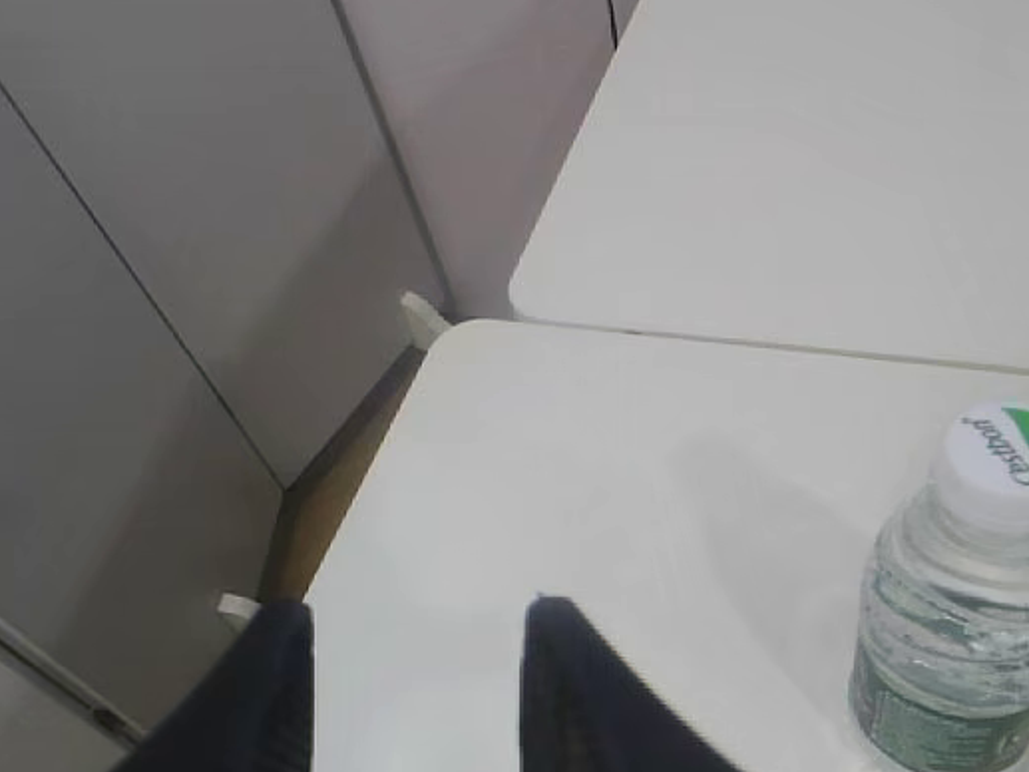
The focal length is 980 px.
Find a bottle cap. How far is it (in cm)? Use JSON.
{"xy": [982, 472], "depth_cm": 24.3}
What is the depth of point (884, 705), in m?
0.321
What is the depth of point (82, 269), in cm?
101.0
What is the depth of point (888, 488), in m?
0.439
